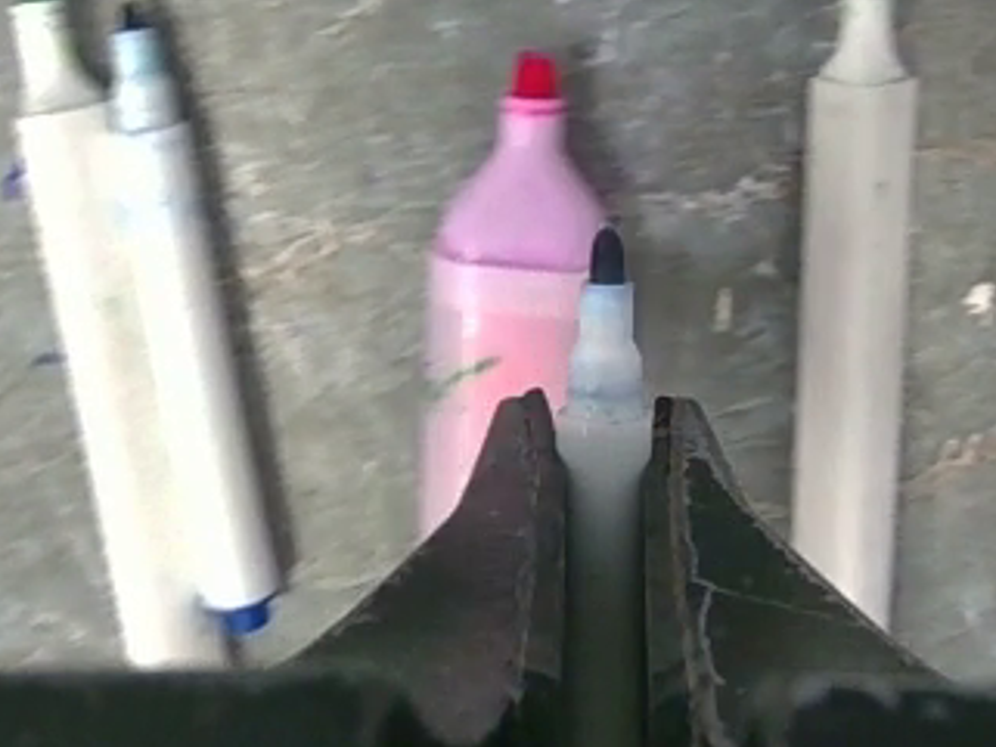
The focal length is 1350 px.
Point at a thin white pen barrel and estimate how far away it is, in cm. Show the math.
Position in the image: (156, 153)
Edge pixels: (143, 133), (239, 610)
Size in pixels = sqrt((239 - 143)^2 + (610 - 133)^2) = 487 px
True size: about 6.6 cm
Distance = focal length * true size / size in pixels = 1350 * 6.6 / 487 = 18.3 cm
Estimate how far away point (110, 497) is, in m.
0.180
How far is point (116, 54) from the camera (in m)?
0.172
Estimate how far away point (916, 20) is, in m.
0.163
